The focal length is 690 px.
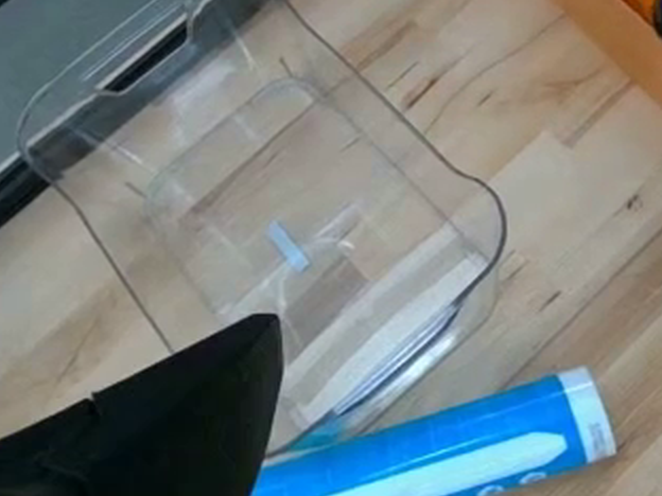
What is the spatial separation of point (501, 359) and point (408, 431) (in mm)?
75

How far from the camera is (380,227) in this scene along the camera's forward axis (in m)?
0.441

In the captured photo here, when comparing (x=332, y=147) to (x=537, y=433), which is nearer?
(x=537, y=433)

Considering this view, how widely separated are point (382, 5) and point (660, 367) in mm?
317

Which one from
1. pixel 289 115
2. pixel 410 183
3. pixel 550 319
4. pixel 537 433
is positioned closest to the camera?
pixel 537 433

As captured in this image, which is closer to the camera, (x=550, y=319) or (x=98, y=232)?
(x=550, y=319)

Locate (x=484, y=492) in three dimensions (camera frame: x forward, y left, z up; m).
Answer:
(0.340, -0.077, -0.123)

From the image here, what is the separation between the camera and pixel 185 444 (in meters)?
0.081

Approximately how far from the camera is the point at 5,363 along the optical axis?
1.616ft

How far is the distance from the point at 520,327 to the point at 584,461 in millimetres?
91

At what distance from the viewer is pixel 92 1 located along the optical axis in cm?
185.5

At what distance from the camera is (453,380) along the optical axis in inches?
15.59

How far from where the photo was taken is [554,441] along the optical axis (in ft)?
1.065

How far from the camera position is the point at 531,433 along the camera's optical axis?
329 millimetres

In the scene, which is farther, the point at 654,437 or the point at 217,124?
the point at 217,124

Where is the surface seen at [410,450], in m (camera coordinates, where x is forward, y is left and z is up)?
(0.347, -0.041, -0.102)

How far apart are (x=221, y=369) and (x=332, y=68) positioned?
1.408 feet

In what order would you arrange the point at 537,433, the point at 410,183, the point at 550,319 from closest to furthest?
the point at 537,433 < the point at 550,319 < the point at 410,183

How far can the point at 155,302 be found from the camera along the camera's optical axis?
47.4cm

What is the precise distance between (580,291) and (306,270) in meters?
0.171

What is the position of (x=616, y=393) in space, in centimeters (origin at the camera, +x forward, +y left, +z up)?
(36.5, -15.9, -8.1)

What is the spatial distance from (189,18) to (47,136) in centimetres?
13.7

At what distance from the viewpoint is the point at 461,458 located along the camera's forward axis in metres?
0.336
